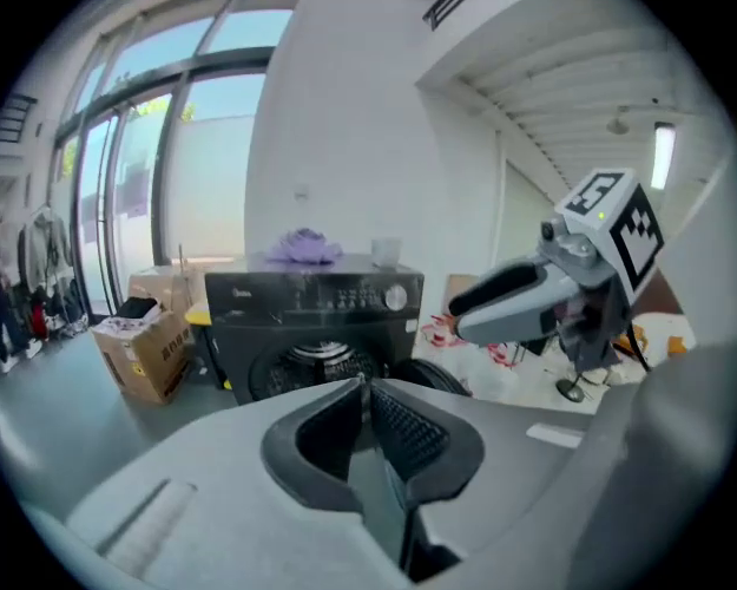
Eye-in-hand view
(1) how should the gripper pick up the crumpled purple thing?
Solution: Pinch a raised fold from above and lift straight up slowly.
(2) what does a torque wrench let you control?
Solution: how tight a fastener gets
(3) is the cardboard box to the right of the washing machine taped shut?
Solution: The cardboard box is on the left of the machine, not the right.
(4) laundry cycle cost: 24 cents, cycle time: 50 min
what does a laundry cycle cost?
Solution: A laundry cycle costs 24 cents.
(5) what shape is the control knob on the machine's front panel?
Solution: round, like a disc
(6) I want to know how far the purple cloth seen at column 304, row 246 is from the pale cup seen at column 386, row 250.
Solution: The distance from the purple cloth seen at column 304, row 246 to the pale cup seen at column 386, row 250 is 10.0 in.
